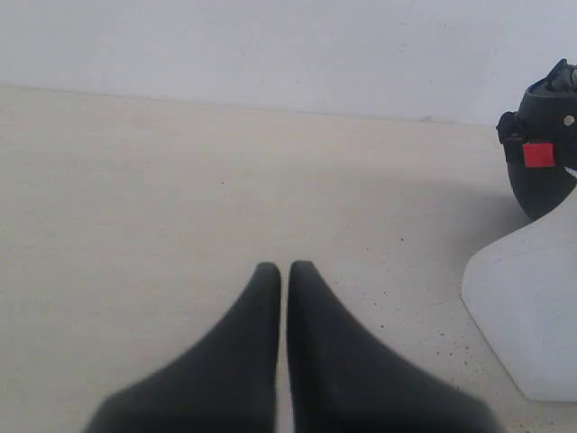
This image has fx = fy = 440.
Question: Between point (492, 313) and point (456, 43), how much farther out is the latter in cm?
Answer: 30.8 centimeters.

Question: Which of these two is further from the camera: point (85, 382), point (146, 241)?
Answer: Point (146, 241).

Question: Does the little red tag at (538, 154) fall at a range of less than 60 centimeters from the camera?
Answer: Yes.

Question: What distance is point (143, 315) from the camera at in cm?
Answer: 33.5 centimeters.

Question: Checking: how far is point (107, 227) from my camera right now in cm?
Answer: 41.0 centimeters.

